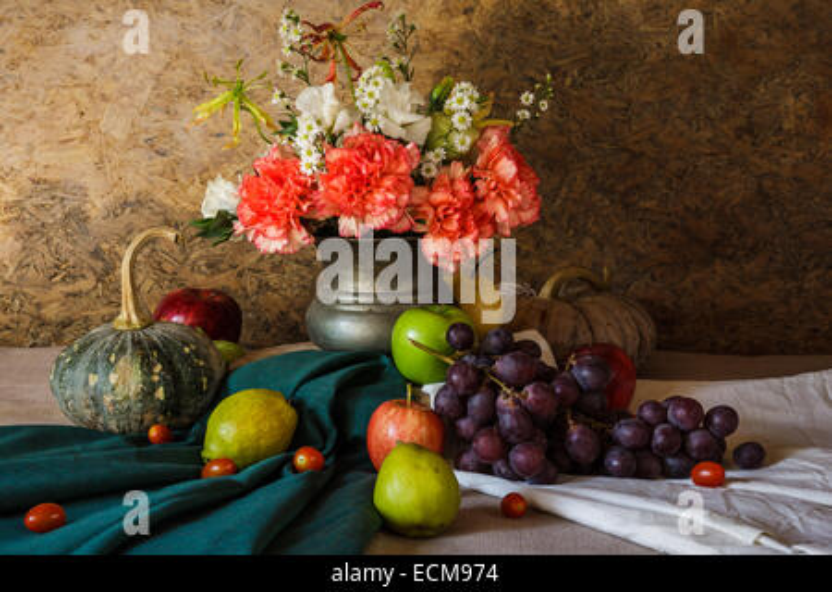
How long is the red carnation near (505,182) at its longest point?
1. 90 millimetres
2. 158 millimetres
1
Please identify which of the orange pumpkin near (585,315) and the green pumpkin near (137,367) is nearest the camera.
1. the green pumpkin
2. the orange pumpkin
1
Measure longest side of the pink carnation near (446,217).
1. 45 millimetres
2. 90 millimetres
2
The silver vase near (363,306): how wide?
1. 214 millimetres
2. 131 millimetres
2
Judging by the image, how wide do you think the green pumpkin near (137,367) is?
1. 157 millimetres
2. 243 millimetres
1
